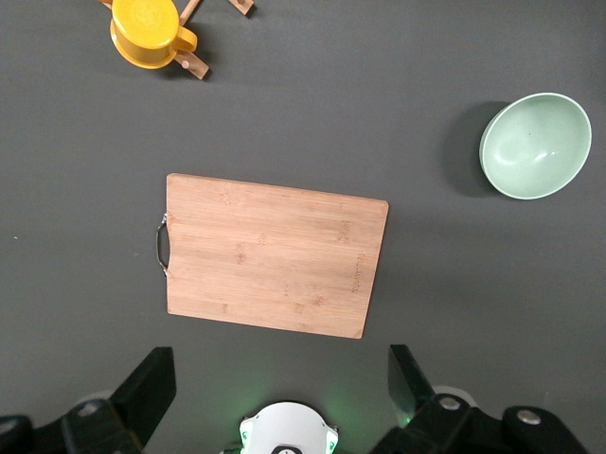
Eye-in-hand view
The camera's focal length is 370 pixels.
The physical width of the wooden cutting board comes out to 0.324 metres.
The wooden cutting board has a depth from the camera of 0.574 metres.
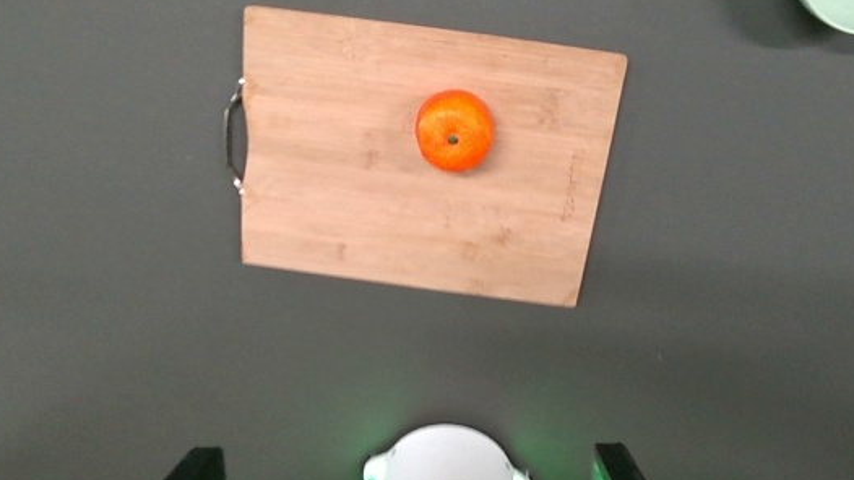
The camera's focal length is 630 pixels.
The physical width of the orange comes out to 0.064 metres.
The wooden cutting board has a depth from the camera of 0.589 metres.
